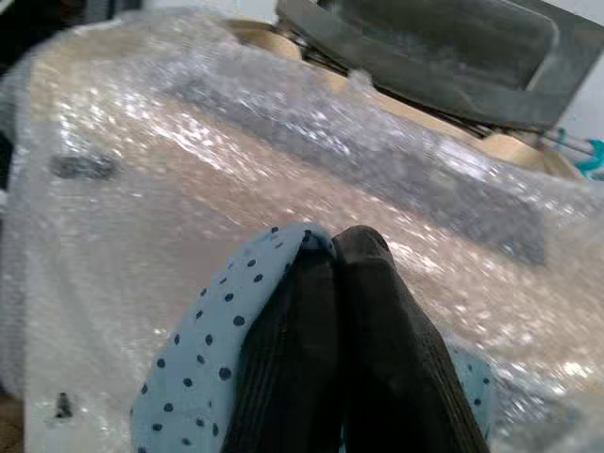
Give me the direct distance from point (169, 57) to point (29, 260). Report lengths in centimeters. 19.1
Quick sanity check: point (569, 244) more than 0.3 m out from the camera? Nope
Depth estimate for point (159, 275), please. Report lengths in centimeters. 26.7
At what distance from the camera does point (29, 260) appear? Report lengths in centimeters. 30.0
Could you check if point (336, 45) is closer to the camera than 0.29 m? Nope
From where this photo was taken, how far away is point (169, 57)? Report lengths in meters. 0.269
